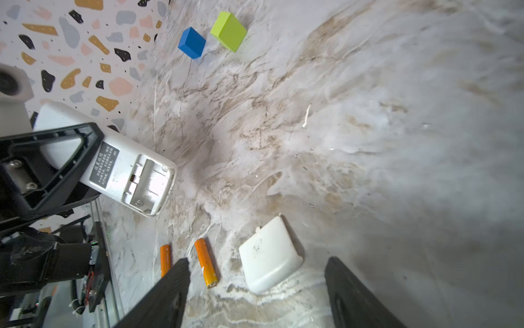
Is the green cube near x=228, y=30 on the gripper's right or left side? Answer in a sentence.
To line up with the green cube near x=228, y=30, the gripper must shift left.
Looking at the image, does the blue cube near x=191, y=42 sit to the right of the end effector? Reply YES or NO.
NO
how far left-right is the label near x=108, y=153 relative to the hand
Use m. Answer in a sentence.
Compared with the fingertips, the label near x=108, y=153 sits off to the side by 0.132 m to the left.
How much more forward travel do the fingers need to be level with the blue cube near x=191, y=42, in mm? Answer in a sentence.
Along the gripper's pointing direction, the blue cube near x=191, y=42 lies ahead of the fingertips by 294 mm.
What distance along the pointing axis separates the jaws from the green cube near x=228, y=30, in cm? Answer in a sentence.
Along where the gripper points, the separation between its tips and the green cube near x=228, y=30 is 21.1 cm.
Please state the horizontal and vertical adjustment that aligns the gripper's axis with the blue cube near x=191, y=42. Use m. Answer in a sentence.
Aligning the claw with the blue cube near x=191, y=42 in the end effector's frame takes 0.104 m to the left and 0.115 m up.
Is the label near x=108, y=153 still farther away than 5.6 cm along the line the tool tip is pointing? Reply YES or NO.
YES
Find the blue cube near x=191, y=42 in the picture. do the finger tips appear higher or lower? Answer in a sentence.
The finger tips are lower in the picture.
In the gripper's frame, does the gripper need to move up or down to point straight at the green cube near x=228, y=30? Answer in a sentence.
In the end effector's frame, pointing straight at the green cube near x=228, y=30 requires the gripper to move up.
